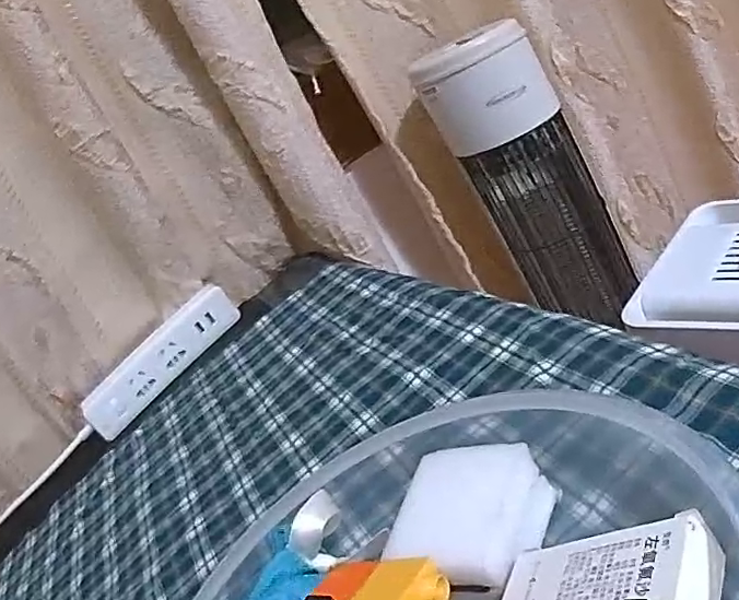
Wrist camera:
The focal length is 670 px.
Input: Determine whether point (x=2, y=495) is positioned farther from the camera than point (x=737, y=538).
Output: yes
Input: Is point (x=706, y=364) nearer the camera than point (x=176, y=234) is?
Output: yes
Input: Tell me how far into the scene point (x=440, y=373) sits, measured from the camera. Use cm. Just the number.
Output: 35.2
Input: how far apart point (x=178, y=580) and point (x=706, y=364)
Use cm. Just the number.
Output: 28.7
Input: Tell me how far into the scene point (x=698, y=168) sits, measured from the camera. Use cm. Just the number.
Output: 82.2
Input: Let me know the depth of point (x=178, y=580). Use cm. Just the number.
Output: 33.5
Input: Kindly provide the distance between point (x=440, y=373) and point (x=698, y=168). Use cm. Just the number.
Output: 65.5
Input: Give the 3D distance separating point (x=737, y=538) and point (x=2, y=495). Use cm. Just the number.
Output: 70.3
